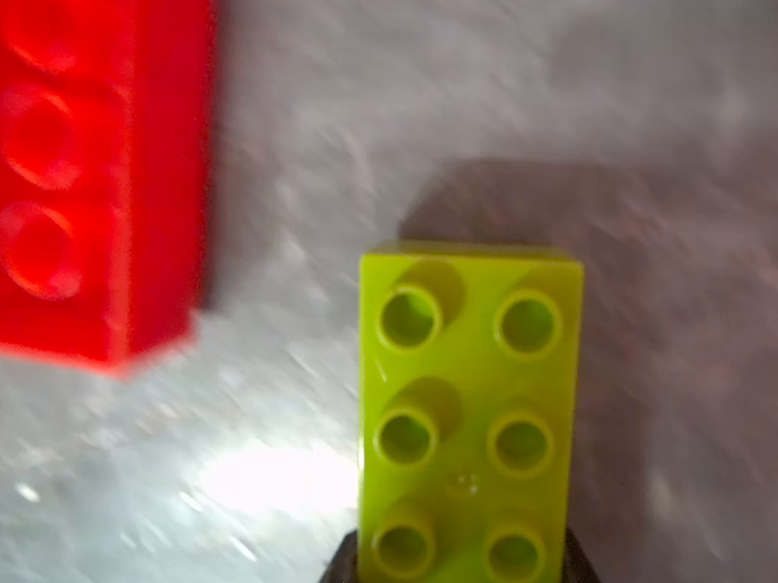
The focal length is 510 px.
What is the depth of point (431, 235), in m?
0.091
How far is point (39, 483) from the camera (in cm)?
10.9
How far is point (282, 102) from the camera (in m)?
0.092
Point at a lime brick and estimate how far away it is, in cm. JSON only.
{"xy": [468, 312], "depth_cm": 7.3}
